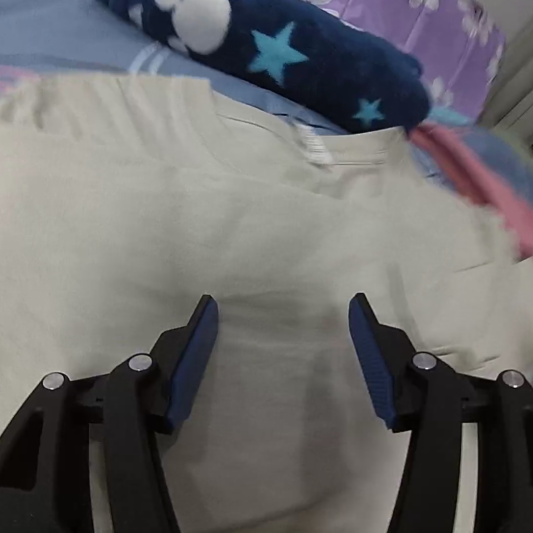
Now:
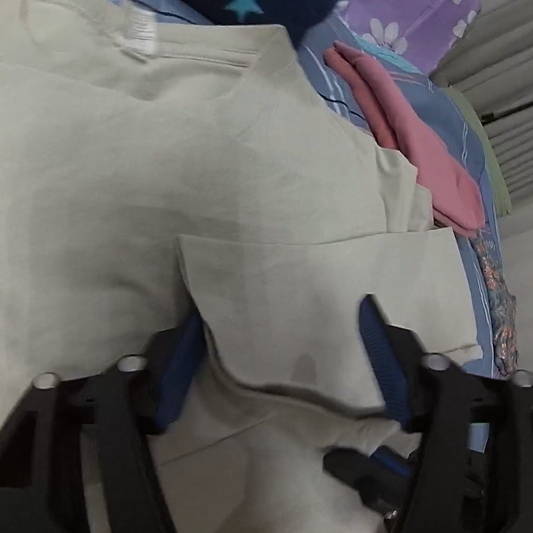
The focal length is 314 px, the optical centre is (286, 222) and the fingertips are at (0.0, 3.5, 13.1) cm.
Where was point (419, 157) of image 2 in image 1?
[500, 205]
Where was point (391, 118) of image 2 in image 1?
[474, 179]
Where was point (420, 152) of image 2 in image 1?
[501, 202]
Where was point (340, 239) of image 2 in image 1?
[463, 280]
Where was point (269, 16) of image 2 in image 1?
[389, 120]
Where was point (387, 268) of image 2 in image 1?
[496, 297]
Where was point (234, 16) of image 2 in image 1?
[362, 123]
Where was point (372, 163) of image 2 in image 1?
[471, 221]
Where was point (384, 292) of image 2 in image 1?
[496, 315]
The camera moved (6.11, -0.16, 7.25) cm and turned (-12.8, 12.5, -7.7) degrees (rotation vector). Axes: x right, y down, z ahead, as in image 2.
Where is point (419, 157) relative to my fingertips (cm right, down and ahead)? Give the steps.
In image 1: (500, 205)
Lens distortion: too large to triangulate
Depth by eye ≈ 26.5 cm
Right of the camera ≈ 12.2 cm
Down from the camera ≈ -5.9 cm
From the fingertips = (right, down, depth) − fingertips = (12.2, -5.9, 26.5) − (0.0, 3.5, 13.1) = (12.2, -9.4, 13.4) cm
Would the fingertips close on that exact spot? no
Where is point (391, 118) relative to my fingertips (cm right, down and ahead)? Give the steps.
In image 1: (474, 179)
Lens distortion: too large to triangulate
Depth by eye ≈ 29.3 cm
Right of the camera ≈ 10.7 cm
Down from the camera ≈ -10.6 cm
From the fingertips = (right, down, depth) − fingertips = (10.7, -10.6, 29.3) − (0.0, 3.5, 13.1) = (10.7, -14.1, 16.2) cm
Would the fingertips close on that exact spot? no
